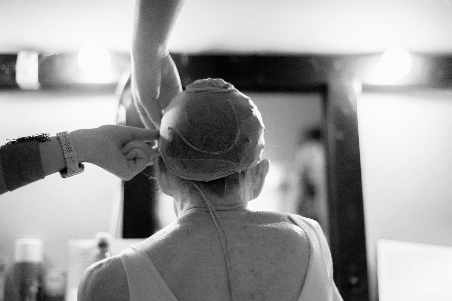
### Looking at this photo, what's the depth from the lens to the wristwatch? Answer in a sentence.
The distance from the camera to the wristwatch is 83.9 cm.

